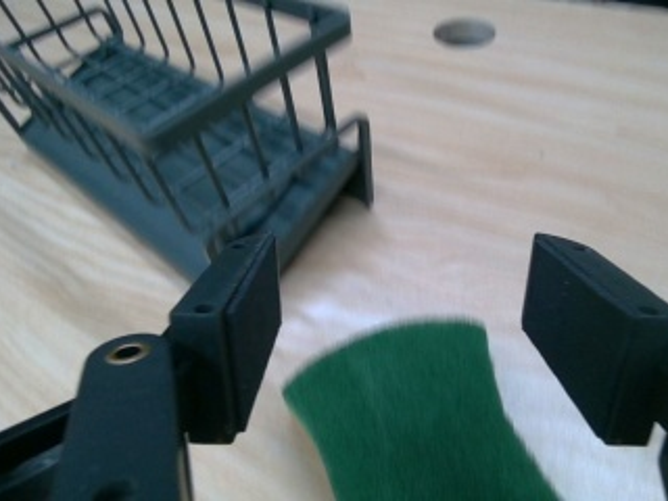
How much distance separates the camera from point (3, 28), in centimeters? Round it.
47cm
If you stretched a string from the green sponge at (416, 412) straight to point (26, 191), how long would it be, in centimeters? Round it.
28cm
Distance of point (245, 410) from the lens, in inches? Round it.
3in
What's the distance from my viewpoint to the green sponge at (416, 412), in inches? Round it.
6in
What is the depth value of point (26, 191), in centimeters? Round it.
29cm
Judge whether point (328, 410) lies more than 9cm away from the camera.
yes
